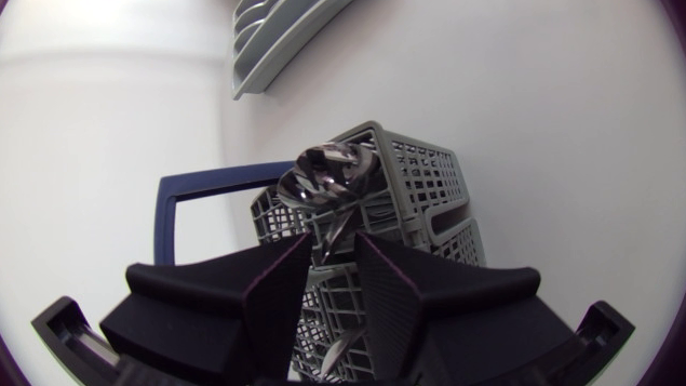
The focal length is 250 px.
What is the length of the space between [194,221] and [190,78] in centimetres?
45.3

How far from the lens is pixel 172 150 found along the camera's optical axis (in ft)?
1.697

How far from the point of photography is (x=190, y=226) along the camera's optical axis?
503 millimetres

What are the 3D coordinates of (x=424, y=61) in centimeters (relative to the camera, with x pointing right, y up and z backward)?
(8.2, 12.9, -20.8)

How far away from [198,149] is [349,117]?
49.4cm

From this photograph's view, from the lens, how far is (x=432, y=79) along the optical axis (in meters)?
0.205

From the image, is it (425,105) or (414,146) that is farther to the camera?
(425,105)

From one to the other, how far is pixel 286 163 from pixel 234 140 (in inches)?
18.11

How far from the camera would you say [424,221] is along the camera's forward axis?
11.8 centimetres

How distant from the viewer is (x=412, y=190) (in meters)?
0.116

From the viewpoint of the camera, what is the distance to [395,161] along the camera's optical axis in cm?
11.2

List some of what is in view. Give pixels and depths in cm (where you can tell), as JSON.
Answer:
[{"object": "blue handle", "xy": [204, 187], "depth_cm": 11.2}, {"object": "grey tray", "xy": [281, 37]}, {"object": "grey mesh basket", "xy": [430, 183]}, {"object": "white table", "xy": [538, 85]}]

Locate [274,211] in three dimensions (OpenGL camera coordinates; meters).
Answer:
(-0.051, -0.014, -0.178)

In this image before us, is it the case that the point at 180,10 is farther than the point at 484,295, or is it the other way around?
the point at 180,10

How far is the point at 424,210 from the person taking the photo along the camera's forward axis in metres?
0.125

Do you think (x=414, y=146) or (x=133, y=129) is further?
(x=133, y=129)

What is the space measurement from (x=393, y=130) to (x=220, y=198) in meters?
0.509

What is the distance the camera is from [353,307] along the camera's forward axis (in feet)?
0.418
